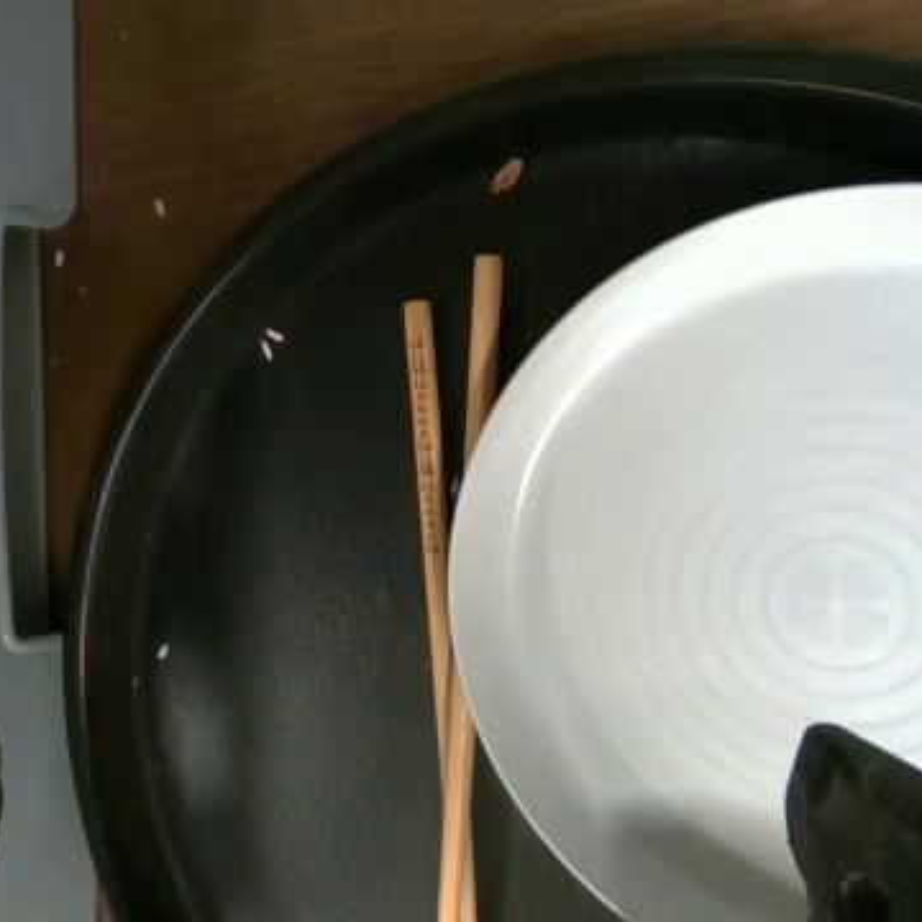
Along the approach direction, how far is the pale plate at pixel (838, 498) past the fingertips?
Answer:
0.104 m ahead.
For alignment with the pale plate, what lateral step should the arm take?
Answer:
It comes to 0.106 m right.
